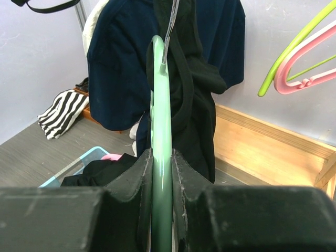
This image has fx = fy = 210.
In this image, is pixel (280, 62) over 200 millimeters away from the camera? yes
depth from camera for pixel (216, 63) 62 centimeters
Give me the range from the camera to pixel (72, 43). 94 centimeters
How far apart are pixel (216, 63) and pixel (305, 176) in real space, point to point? 42 centimeters
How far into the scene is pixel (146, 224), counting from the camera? 9 centimeters
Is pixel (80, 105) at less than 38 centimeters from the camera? no
